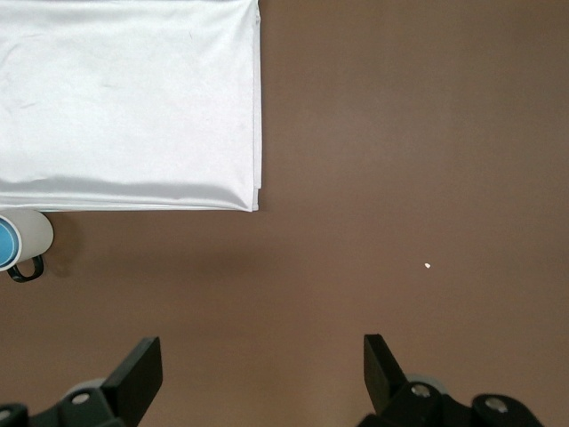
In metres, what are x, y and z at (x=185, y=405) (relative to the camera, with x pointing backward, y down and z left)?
(-0.661, 0.368, 0.196)

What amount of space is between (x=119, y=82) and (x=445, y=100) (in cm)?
55.6

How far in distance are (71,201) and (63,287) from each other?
0.544 feet

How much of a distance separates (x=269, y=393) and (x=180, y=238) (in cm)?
34.1

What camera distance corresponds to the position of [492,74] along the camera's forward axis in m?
0.576

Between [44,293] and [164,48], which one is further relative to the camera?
[44,293]

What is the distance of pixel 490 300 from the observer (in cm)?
62.8

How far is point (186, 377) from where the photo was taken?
653 millimetres

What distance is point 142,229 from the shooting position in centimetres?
61.6

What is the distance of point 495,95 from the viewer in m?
0.580

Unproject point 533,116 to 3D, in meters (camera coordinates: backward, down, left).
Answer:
(-0.584, -0.169, -0.424)

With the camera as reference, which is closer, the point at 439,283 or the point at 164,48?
the point at 164,48

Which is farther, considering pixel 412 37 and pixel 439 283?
pixel 439 283

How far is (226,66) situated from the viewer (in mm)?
573

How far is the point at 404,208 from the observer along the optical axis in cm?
60.7

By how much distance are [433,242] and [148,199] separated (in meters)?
0.512

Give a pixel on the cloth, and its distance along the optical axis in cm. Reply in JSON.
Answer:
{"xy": [125, 99], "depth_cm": 58.4}

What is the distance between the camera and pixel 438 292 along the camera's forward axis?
62.7 centimetres
